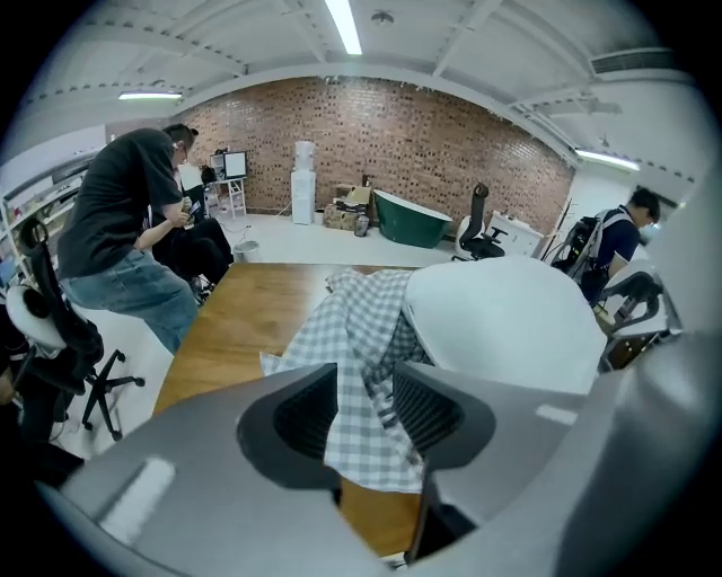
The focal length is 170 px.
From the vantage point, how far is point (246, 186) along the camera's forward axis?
264.3cm

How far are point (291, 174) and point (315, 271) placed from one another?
8.372 ft

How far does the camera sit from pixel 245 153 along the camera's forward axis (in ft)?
7.234

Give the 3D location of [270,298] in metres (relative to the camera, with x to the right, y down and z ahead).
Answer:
(-0.217, 0.041, 0.369)

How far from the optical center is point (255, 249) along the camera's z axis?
4.700ft

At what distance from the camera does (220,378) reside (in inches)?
8.27

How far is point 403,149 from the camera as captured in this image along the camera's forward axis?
229.9cm

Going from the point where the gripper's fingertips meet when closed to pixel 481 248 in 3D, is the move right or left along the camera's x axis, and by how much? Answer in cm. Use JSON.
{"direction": "right", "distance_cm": 140.0}

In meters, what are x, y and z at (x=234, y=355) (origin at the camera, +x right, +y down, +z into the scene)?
(-0.229, 0.133, 0.247)

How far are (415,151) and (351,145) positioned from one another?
1028 mm

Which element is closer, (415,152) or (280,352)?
(280,352)

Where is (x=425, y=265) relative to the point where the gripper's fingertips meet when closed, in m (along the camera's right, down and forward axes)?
(0.798, -0.250, 2.034)

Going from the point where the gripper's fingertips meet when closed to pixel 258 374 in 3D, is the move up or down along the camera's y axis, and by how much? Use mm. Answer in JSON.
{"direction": "down", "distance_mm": 98}

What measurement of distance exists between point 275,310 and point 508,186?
4.025 meters

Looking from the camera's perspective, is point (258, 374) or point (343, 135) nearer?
point (258, 374)

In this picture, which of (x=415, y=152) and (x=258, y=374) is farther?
(x=415, y=152)

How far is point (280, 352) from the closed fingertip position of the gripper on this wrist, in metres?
0.233

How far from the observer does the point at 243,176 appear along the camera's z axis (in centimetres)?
237.3

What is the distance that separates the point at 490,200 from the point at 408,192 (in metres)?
1.600

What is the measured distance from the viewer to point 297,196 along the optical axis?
242.1cm

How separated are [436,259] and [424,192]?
1.268 metres

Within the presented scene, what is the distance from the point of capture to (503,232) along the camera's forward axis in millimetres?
1941

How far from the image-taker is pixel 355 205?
2490 millimetres

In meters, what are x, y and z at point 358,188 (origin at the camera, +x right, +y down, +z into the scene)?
(-0.080, -1.370, 2.377)

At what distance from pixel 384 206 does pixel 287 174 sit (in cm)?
181.4
